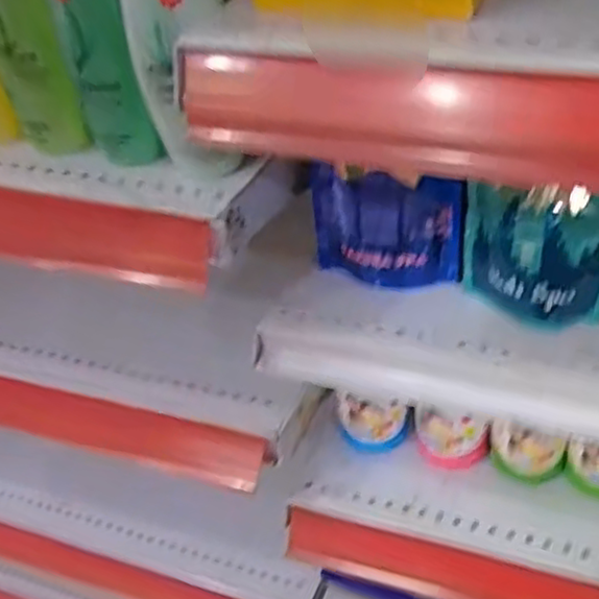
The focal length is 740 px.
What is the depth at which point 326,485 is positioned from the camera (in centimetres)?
54.9

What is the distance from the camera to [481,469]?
0.522 metres

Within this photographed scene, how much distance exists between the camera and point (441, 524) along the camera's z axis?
0.500 m

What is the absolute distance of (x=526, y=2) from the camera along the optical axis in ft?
1.245

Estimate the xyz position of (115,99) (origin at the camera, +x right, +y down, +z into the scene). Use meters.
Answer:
(-0.098, -0.107, 0.419)

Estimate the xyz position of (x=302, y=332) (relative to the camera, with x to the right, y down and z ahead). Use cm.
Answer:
(0.2, 2.0, 44.5)

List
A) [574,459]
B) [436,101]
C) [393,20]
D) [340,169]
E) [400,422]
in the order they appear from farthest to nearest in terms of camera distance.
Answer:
[400,422] → [574,459] → [340,169] → [436,101] → [393,20]

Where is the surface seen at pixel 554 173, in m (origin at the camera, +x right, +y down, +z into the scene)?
(0.137, -0.067, 0.392)

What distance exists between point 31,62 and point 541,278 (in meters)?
0.302

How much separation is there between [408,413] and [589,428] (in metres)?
0.169

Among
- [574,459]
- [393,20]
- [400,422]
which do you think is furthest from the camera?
[400,422]

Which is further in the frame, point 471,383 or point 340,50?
point 471,383

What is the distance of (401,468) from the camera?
0.536 metres

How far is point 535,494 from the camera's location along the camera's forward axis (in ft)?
1.640

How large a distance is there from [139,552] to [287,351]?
0.961m

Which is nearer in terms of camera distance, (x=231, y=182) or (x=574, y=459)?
(x=231, y=182)

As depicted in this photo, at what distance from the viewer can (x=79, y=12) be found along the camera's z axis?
396 millimetres

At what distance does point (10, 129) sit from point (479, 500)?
39.1cm

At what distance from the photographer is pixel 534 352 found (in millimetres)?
397

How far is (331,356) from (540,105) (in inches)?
7.08

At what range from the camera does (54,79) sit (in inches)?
17.22

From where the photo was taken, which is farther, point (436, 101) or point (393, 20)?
point (436, 101)

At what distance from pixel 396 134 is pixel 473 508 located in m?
0.266
